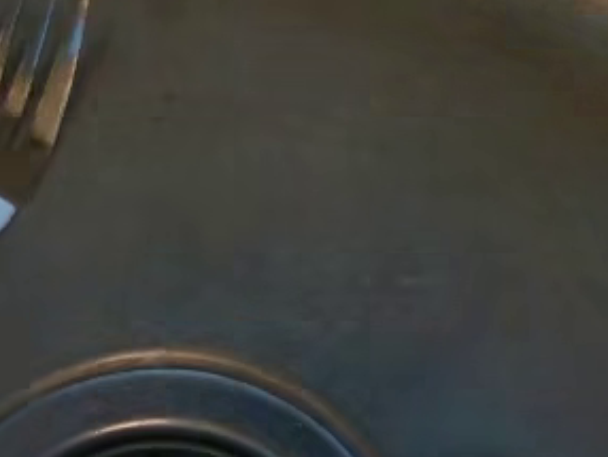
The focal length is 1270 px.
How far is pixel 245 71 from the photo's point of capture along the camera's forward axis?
0.258 metres

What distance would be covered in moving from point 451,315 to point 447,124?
0.129 ft

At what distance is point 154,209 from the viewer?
9.94 inches

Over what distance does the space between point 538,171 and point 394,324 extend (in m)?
0.044

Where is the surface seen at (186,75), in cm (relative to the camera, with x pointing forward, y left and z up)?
(25.7, 2.4, 3.1)

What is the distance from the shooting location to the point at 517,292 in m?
0.256

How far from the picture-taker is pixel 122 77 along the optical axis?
0.256 m

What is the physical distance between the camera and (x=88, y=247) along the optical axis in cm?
25.0

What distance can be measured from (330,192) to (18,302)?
64mm

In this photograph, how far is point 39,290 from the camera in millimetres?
248

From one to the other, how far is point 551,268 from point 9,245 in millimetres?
107

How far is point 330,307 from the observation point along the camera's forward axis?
252 millimetres

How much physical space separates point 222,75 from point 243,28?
0.011 m

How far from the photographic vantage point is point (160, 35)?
25.8cm

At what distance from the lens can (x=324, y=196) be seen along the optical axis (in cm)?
25.6

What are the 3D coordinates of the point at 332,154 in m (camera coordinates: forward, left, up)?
(0.257, -0.006, 0.015)

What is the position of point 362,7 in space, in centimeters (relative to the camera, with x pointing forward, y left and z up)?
(26.1, -1.2, 4.5)
